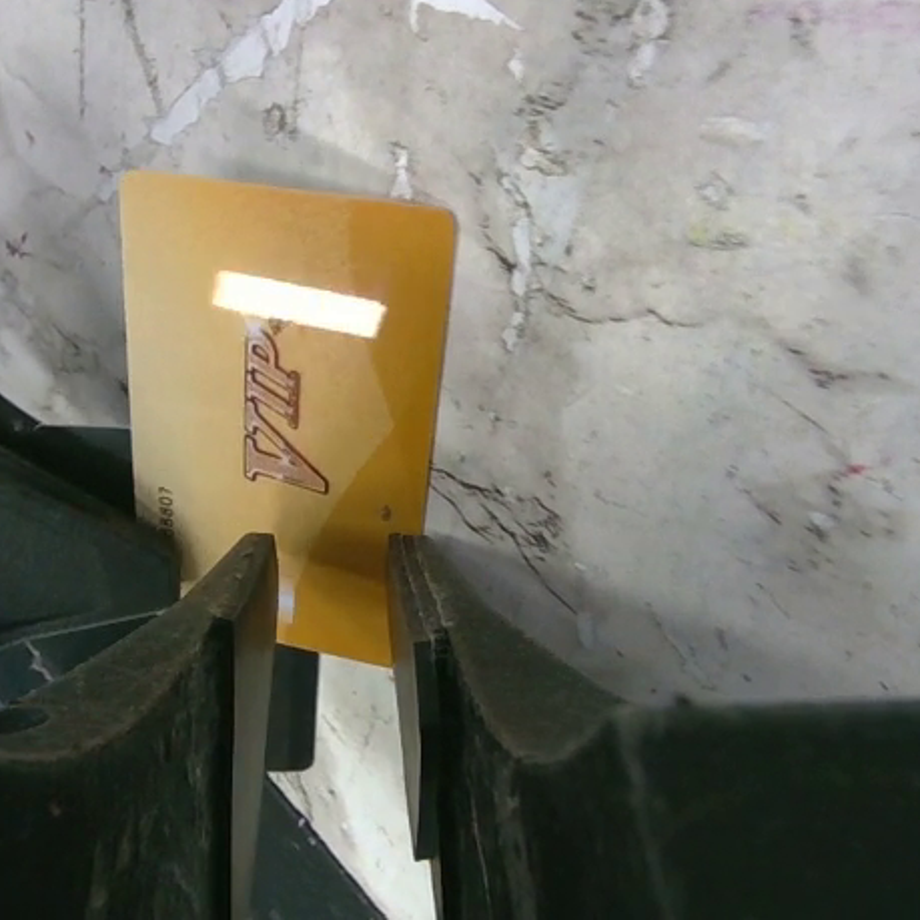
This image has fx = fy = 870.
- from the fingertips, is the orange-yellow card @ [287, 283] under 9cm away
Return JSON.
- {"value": true}
